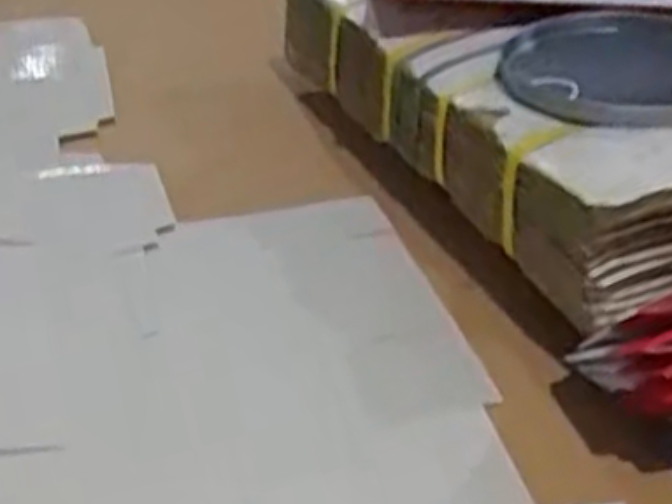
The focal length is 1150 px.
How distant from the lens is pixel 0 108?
108.6 centimetres

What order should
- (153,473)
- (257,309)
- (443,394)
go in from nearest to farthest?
(153,473) < (443,394) < (257,309)

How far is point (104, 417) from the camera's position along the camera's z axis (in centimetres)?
68.5

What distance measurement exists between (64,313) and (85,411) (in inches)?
4.57

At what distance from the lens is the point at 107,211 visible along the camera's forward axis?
907 mm

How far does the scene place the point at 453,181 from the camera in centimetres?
85.1

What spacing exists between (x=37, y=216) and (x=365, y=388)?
1.097 feet

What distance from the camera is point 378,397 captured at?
716mm

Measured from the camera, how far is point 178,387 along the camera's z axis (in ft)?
2.361

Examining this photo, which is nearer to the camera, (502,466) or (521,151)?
(502,466)

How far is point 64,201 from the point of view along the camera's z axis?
36.63 inches

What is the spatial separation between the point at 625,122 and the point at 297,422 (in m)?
0.288

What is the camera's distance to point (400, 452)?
677 mm

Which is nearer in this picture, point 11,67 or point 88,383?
point 88,383

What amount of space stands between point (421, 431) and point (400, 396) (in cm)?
3.2

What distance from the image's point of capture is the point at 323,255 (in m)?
0.863

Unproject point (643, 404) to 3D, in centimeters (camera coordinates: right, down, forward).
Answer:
(16.9, 8.5, 65.8)

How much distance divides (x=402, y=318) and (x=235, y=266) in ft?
0.478

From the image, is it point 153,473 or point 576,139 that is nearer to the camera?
point 153,473

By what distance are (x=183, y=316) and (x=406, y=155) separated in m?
0.253

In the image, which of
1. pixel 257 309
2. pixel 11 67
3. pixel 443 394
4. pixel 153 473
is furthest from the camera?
pixel 11 67

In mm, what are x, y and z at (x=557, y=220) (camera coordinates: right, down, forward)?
(136, -19, 732)

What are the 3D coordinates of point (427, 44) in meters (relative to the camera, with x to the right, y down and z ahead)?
(0.069, -0.161, 0.908)
